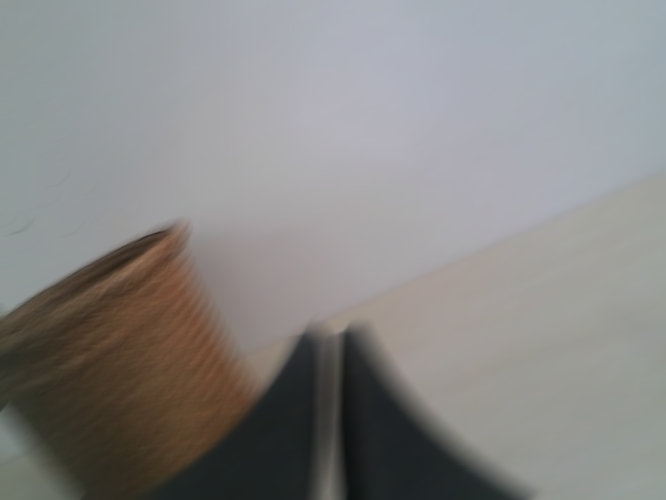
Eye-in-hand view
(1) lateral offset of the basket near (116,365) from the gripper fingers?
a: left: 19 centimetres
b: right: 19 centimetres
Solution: a: left: 19 centimetres
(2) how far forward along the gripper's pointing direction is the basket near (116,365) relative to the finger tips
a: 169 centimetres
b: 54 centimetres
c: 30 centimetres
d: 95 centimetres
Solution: c: 30 centimetres
